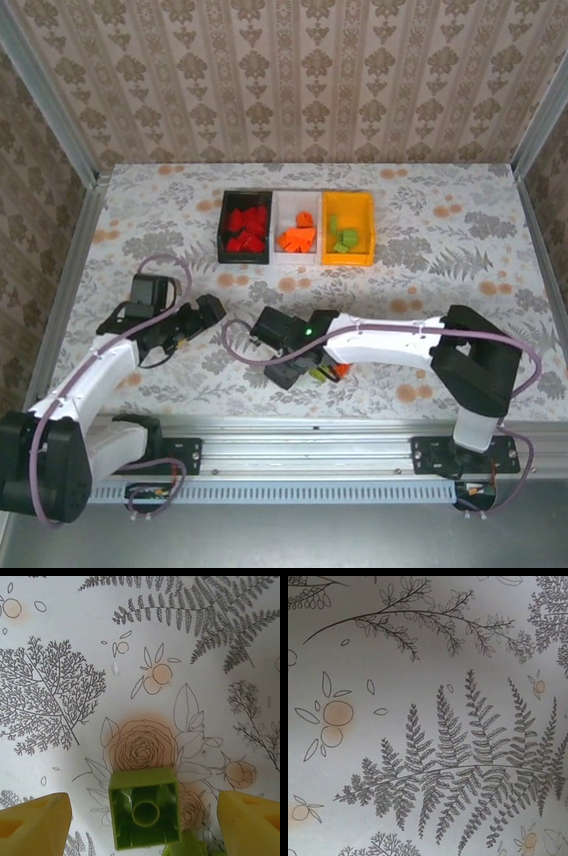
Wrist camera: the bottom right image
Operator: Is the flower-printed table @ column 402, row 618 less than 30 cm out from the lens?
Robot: yes
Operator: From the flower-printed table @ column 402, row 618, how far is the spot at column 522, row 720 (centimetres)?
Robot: Around 9.7 cm.
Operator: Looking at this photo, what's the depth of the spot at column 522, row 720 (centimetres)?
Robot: It's roughly 20.3 cm from the lens.
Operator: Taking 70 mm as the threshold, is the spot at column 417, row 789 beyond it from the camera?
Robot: yes
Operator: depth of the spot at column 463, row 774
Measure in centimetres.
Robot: 18.4 cm, roughly.
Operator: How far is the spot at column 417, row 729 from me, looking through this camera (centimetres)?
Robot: It's about 16.4 cm away.
